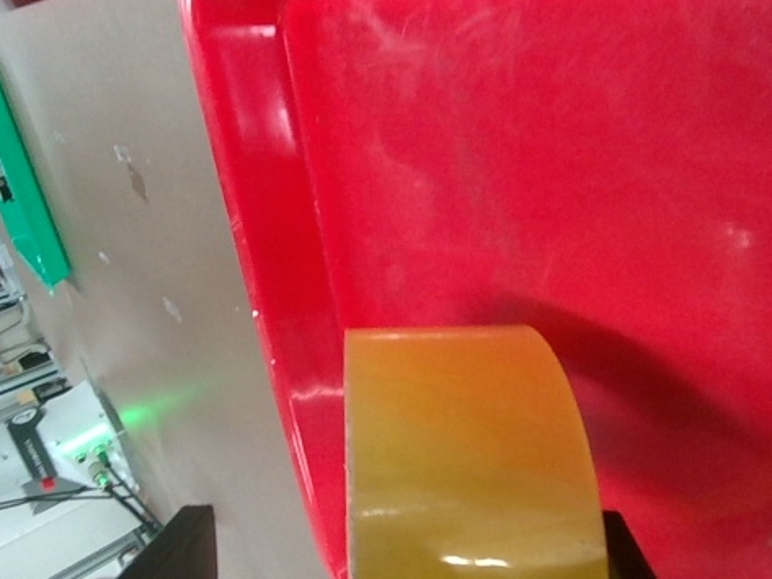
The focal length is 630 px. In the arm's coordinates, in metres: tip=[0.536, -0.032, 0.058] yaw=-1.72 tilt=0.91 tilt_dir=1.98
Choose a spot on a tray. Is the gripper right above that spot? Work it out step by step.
Tray: at (658, 136)
Going straight down, the gripper lands at: (555, 414)
Error right in the picture ≈ 0.020 m
Error up in the picture ≈ 0.094 m
Picture right, in the arm's axes = (cos(yaw), sin(yaw)) = (cos(-1.72), sin(-1.72)) = (-0.149, -0.989)
Picture up, in the arm's axes = (-sin(yaw), cos(yaw)) = (0.989, -0.149)
Move = error right × picture right + error up × picture up = 0.020 × (-0.149, -0.989) + 0.094 × (0.989, -0.149) = (0.090, -0.034) m
New position = tip + move = (0.536, -0.032) + (0.090, -0.034) = (0.626, -0.066) m
Distance to move = √(0.090² + (-0.034)²) = 0.096 m
Lined up (within 0.02 m)? 0.096 ≥ 0.02, so no
